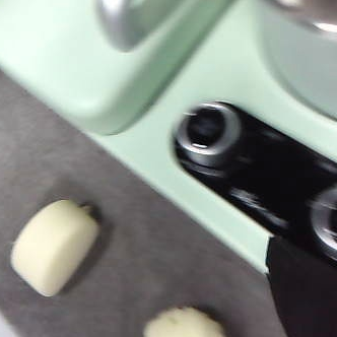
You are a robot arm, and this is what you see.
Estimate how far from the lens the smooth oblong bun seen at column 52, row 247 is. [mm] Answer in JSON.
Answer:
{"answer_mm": 305}
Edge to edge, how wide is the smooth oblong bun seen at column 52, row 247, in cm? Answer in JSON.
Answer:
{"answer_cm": 6.4}
